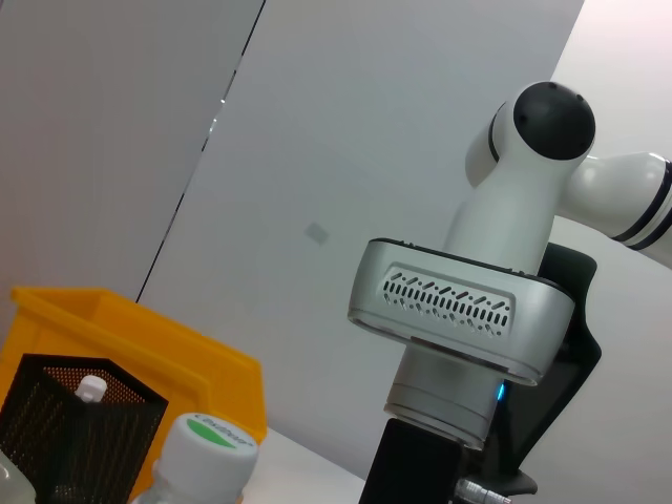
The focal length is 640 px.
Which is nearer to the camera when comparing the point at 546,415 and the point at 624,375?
the point at 546,415

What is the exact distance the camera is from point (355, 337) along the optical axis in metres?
0.86

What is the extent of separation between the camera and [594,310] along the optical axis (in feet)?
7.27

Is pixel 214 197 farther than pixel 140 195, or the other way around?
pixel 214 197

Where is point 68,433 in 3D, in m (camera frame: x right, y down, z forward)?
(-0.155, 0.107, 0.385)

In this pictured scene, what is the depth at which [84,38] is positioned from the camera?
1.976 feet

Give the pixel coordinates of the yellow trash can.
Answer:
(158, 347)

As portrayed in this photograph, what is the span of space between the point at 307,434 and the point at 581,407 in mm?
1692

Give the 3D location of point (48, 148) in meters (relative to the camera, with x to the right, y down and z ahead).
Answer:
(-0.267, -0.101, 0.616)

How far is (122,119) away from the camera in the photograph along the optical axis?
70.0 centimetres

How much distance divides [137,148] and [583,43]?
2026mm

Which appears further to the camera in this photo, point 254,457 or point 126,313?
point 126,313

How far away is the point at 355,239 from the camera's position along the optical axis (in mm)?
864

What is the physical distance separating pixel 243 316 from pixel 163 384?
0.39m

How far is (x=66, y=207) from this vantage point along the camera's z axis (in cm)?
67.4

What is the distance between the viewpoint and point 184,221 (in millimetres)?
895

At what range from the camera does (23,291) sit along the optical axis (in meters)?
0.52

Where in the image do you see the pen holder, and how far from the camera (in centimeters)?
[64,420], 38.8 centimeters

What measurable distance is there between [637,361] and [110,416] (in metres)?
2.17
